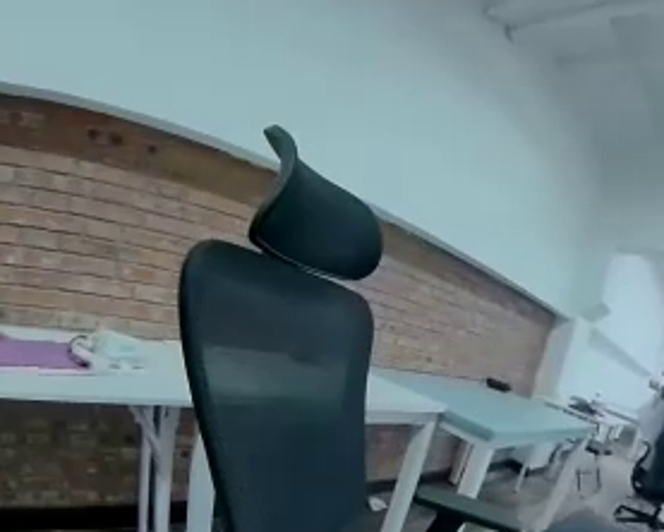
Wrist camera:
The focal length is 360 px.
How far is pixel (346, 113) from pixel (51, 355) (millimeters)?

Roughly 1203 millimeters.

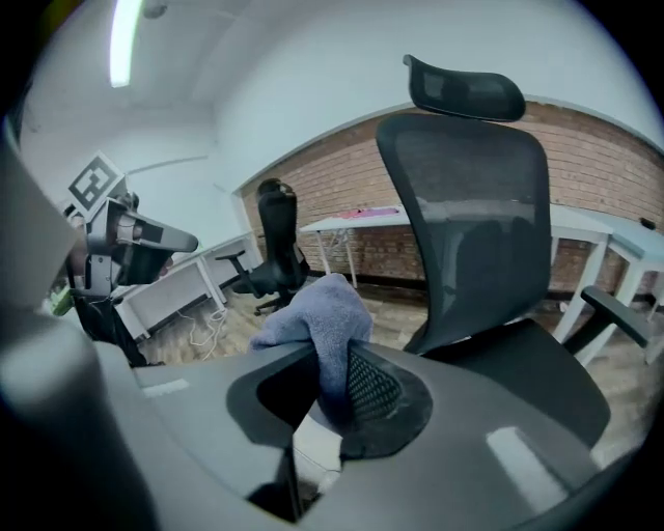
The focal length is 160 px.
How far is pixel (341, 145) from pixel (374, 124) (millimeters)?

Roughly 302 millimeters.

